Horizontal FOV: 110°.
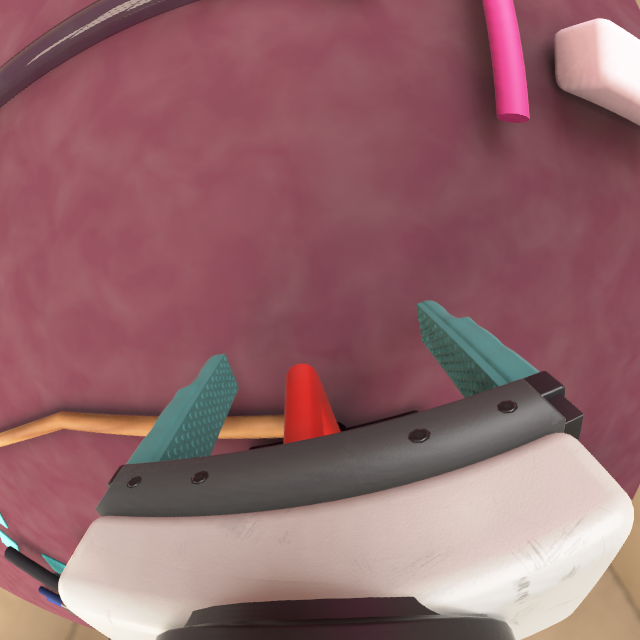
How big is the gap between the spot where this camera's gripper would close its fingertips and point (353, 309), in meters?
0.035

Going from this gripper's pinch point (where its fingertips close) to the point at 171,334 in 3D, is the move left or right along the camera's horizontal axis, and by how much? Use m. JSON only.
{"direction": "left", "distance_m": 0.102}

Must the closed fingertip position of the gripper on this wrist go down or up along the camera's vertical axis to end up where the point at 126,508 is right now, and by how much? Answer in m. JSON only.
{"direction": "down", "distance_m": 0.028}

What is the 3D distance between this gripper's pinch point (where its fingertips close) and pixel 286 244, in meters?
0.064

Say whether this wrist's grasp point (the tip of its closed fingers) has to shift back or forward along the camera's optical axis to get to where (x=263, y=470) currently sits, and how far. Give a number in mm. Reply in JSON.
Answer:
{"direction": "back", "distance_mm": 118}

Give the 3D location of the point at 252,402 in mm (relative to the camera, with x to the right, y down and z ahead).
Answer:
(-47, 58, 224)

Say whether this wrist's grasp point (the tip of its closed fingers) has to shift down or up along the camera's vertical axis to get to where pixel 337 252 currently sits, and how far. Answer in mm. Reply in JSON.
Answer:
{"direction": "up", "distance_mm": 56}

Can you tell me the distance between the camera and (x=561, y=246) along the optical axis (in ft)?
0.621

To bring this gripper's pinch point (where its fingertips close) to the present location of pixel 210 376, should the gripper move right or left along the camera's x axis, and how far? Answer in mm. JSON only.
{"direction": "left", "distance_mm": 57}

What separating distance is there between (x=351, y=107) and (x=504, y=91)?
3.54 inches

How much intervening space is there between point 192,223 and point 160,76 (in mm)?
104

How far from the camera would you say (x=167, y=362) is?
0.705 feet

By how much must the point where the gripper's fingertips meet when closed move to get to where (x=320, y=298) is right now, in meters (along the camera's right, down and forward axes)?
(-0.002, -0.029, 0.016)

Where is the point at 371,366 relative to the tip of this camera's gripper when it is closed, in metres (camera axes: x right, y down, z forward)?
(0.032, 0.015, 0.031)

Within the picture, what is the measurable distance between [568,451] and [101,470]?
13.89 inches

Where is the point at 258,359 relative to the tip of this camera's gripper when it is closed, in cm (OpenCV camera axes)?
(-4.2, 1.0, 2.9)

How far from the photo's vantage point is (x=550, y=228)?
186mm

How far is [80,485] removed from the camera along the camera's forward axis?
10.35 inches

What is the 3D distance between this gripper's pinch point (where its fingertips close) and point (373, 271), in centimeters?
5.5

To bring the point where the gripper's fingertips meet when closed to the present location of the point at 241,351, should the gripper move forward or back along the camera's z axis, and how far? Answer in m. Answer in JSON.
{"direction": "forward", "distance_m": 0.027}
